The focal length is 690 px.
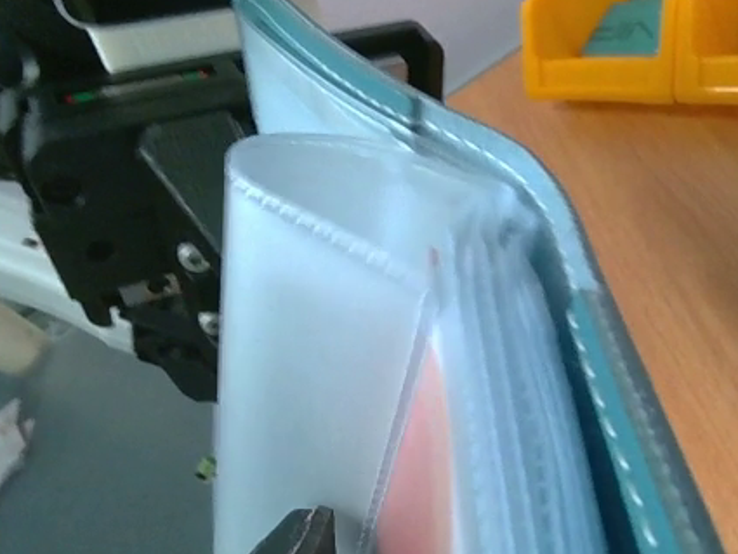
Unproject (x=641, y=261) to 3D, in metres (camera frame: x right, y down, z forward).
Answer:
(0.168, -0.010, 0.408)

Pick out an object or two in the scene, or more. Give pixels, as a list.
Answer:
- holder (641, 466)

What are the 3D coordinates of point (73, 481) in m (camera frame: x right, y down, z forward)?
(-0.258, 0.180, 0.614)

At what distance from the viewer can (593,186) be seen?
46.4 cm

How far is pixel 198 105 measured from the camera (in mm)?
146

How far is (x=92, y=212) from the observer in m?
0.15

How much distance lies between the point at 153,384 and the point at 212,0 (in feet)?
1.76

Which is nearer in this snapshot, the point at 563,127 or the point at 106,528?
the point at 563,127

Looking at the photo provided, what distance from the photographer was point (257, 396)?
4.68 inches

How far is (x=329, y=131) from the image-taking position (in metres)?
0.12

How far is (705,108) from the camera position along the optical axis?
444 mm

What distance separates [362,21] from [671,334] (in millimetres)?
432

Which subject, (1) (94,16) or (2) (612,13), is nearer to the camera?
(1) (94,16)

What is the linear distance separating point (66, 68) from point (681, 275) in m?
0.34

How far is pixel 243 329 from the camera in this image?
11.8 centimetres

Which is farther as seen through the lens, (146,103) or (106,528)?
(106,528)

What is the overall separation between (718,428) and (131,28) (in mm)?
315

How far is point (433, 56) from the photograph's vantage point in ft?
0.56
